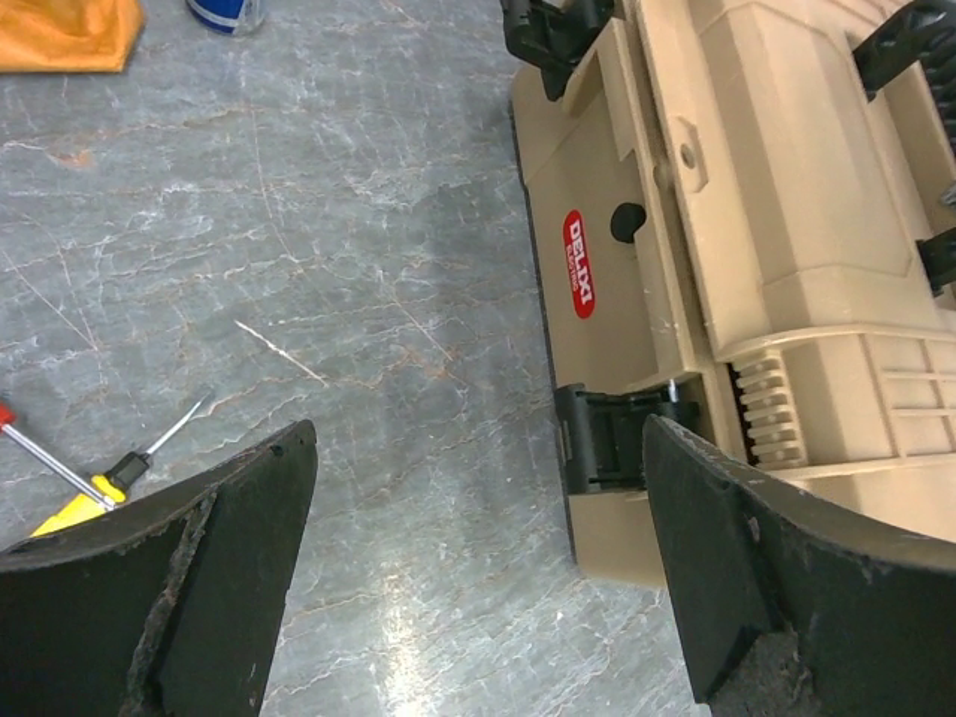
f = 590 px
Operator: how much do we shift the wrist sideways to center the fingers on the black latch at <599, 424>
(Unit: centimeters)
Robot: 5.7 cm to the right
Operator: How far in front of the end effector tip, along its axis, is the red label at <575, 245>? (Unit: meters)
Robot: 0.229 m
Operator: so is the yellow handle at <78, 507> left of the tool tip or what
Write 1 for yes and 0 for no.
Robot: 1
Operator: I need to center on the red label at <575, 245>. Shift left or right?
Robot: right
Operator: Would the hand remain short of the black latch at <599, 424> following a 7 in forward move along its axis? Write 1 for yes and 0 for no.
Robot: 0
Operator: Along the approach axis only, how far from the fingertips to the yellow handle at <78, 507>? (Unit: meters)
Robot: 0.052 m
